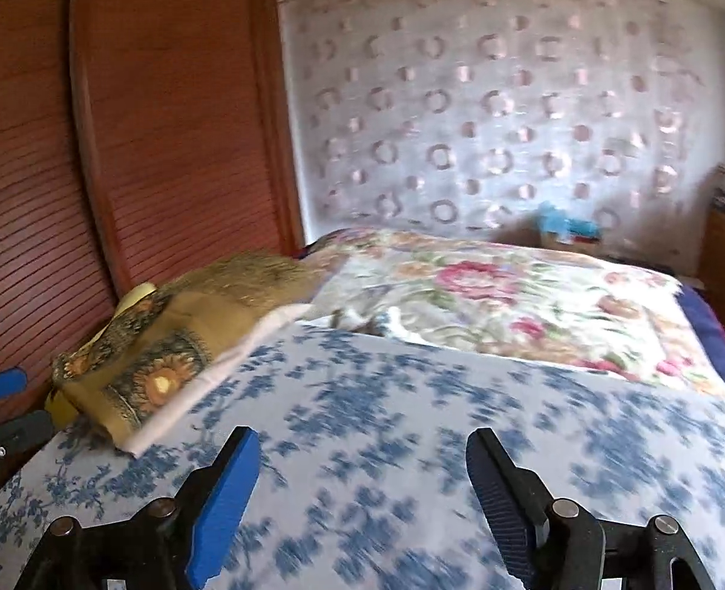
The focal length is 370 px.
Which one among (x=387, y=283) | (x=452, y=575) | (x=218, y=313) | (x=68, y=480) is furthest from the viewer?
(x=387, y=283)

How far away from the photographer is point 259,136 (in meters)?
1.11

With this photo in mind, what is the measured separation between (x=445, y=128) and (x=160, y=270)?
1.53 meters

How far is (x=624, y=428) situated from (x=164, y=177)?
0.98 meters

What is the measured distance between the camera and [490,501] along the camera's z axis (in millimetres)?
87

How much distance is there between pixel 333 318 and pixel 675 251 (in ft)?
6.11

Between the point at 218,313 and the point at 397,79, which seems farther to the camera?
the point at 397,79

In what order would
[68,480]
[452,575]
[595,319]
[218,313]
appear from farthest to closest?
1. [595,319]
2. [218,313]
3. [68,480]
4. [452,575]

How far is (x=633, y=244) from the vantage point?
1.60 meters

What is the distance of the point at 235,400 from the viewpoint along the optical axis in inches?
13.49

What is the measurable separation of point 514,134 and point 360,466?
6.053 ft

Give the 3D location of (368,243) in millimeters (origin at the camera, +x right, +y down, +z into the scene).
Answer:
(21, -193, 1402)

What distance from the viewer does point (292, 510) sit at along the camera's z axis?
0.23m

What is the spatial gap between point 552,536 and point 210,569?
7.8 cm

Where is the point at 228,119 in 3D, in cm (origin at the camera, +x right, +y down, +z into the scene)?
(-38.5, -52.0, 97.0)

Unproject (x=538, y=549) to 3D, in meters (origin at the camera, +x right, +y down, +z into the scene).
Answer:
(0.038, 0.053, 0.060)

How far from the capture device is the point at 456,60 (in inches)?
62.33

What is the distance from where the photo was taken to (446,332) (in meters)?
0.87

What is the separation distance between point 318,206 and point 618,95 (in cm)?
182.4

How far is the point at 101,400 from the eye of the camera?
0.871 ft

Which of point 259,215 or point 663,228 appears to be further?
point 663,228

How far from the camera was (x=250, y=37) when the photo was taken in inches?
37.80

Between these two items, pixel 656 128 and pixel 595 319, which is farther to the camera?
pixel 656 128
